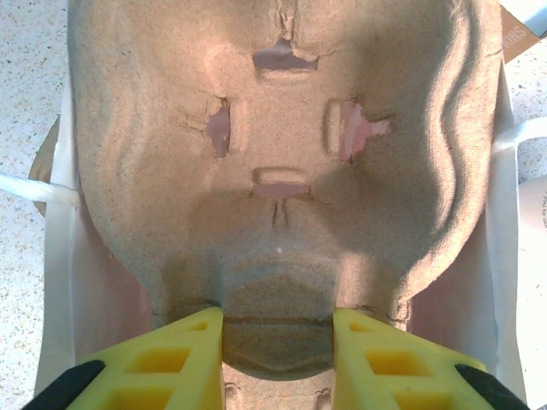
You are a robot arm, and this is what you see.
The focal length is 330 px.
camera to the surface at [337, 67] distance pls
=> Approx. 0.109 m
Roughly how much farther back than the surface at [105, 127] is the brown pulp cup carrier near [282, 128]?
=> Approx. 0.037 m
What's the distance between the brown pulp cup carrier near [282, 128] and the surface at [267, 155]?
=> Approx. 0.011 m
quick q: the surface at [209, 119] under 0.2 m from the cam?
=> Yes
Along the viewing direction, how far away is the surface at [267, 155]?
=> Approx. 0.119 m
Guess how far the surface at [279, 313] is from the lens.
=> Approx. 0.085 m
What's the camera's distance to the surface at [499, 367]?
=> Approx. 0.092 m
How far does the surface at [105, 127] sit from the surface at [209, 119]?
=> Approx. 0.039 m
